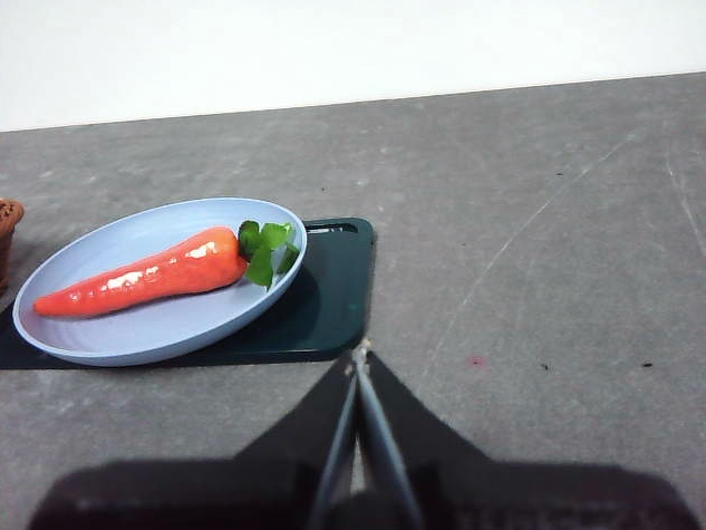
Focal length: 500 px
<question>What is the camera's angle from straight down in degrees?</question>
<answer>56°</answer>
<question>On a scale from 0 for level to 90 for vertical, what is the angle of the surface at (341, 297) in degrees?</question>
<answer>6°</answer>
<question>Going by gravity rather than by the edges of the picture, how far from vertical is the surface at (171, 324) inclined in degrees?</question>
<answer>89°</answer>
